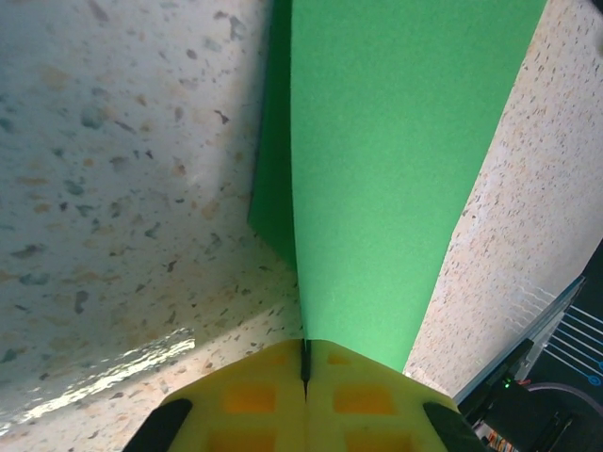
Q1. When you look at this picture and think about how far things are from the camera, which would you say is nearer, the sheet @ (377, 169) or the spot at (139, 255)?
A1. Should be the spot at (139, 255).

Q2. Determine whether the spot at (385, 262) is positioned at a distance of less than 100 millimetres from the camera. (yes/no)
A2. no

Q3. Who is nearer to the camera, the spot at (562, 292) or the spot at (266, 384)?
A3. Should be the spot at (266, 384).

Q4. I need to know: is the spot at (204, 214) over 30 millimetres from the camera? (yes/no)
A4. yes

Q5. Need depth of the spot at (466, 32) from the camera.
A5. Around 100 millimetres.

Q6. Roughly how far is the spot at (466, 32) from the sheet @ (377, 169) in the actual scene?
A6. 45 millimetres or so.

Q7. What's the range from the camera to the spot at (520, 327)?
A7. It's 413 millimetres away.

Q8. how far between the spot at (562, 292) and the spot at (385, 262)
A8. About 518 millimetres apart.

